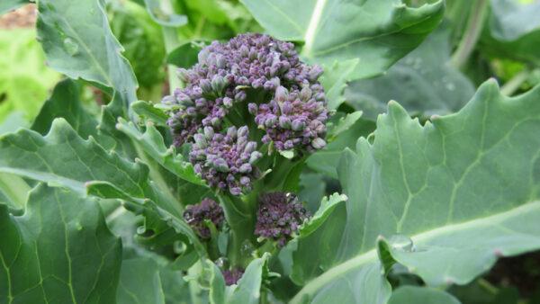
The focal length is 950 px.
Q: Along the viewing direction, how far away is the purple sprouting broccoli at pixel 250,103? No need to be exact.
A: 0.34 m
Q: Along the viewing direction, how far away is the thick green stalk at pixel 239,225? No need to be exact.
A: 0.37 m
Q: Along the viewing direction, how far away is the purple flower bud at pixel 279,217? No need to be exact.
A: 0.34 m
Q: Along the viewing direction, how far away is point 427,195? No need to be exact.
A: 0.33 m
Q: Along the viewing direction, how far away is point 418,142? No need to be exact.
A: 0.33 m
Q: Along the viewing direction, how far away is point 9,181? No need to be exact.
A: 0.43 m
